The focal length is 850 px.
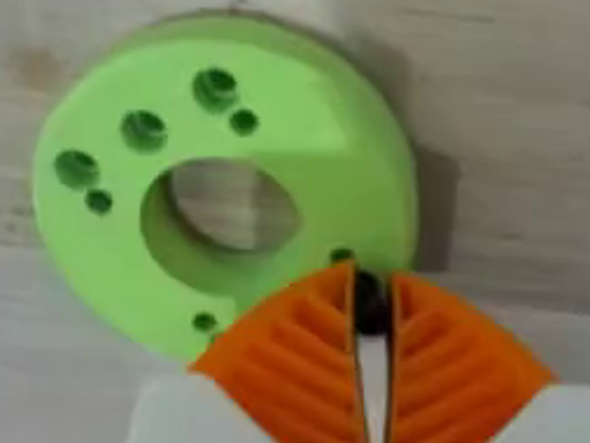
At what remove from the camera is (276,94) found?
178 millimetres

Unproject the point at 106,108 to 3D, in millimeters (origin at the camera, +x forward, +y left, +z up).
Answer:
(183, 39, 23)

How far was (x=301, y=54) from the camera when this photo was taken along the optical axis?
17.8cm

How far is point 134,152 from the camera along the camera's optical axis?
0.18 metres

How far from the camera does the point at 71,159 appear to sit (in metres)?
0.19

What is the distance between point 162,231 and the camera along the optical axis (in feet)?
0.65

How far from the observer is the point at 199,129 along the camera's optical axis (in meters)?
0.18

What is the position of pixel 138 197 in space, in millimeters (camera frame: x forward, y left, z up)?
(189, 34, 5)

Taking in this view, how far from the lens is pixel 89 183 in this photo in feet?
0.62

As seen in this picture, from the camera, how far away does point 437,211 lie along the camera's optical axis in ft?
0.57

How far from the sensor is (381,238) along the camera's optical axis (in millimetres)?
186

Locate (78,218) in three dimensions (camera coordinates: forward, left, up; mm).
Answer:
(193, 48, 1)
